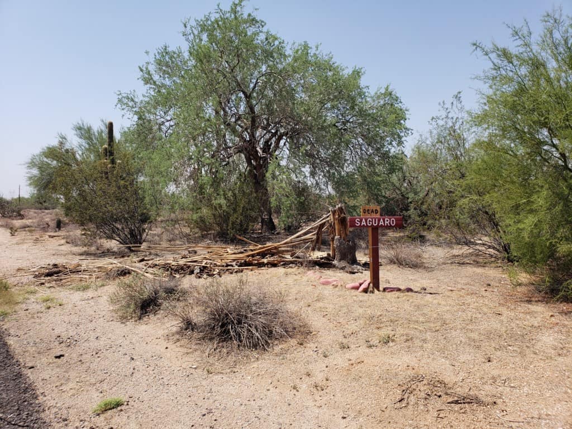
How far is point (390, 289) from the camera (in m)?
6.953
